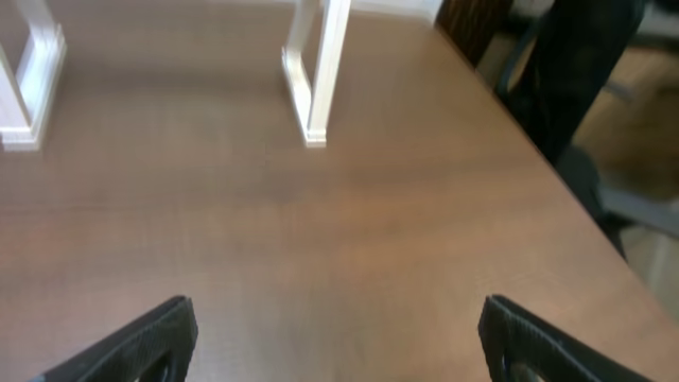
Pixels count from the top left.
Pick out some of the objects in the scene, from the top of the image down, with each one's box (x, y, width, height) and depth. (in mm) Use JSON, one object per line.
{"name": "white stand", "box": [282, 0, 69, 146], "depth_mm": 395}
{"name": "white stand", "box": [0, 0, 66, 151], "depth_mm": 336}
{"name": "black office chair", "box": [495, 0, 184, 257], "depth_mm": 673}

